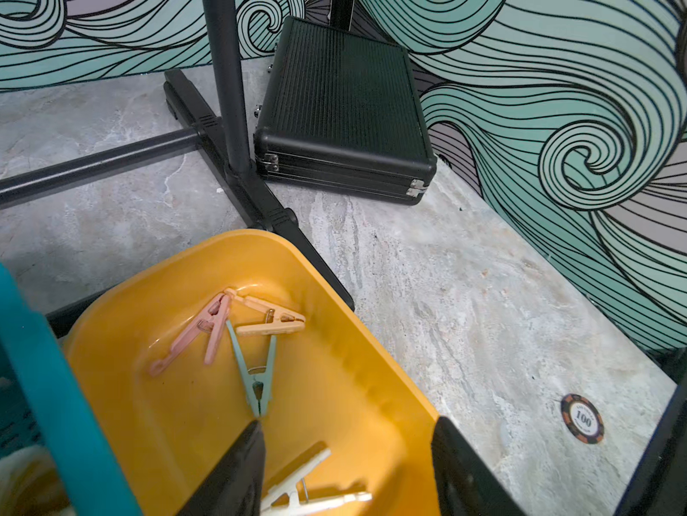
State the position of the white clothespin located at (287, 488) relative to the fingertips of the gripper as x, y, z values in cm, with the camera axes being x right, y down, z forward.

-4.3, 9.4, 10.3

Suppose the fingertips of the gripper sit at the origin. Along the camera axes, x right, y down, z forward, where is the poker chip, in cm?

22.3, 8.6, 18.1

